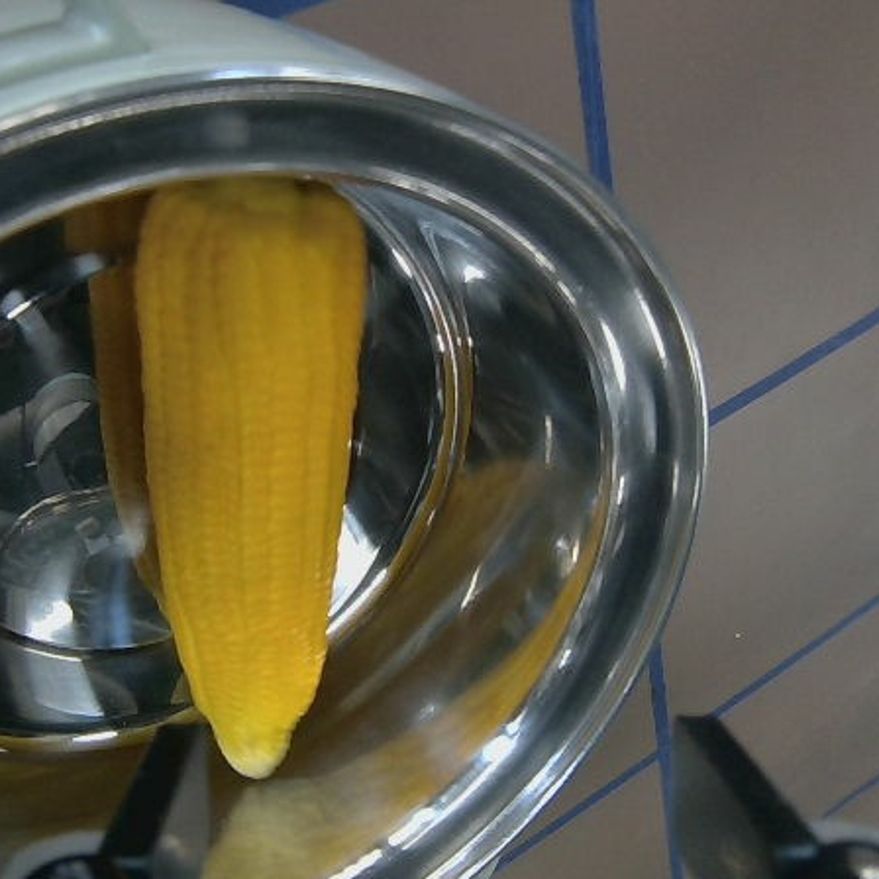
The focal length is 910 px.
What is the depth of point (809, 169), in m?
0.39
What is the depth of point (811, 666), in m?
0.60
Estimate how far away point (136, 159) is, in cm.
13.7
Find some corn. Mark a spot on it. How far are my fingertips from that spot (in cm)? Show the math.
Where the fingertips would meet: at (432, 752), depth ≈ 16.0 cm
Corn: at (250, 265), depth ≈ 19.6 cm
Ahead = object depth − fingertip depth = 19.6 − 16.0 = 3.6 cm
Right of the fingertips ≈ -3.7 cm
Down from the fingertips ≈ -9.2 cm
Distance = √(ahead² + right² + down²) = √(3.6² + (-3.7)² + (-9.2)²) = 10.5 cm
